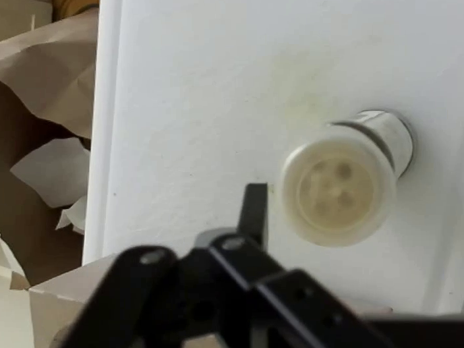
<question>What width must the gripper clear to close on the cap at pixel (x=337, y=193)? (Unit: mm) A rough figure will do.</question>
<answer>I'd say 43 mm.</answer>
<question>Would you say the cap at pixel (x=337, y=193) or the box at pixel (x=60, y=301) is farther from the camera?</question>
<answer>The box is farther.</answer>
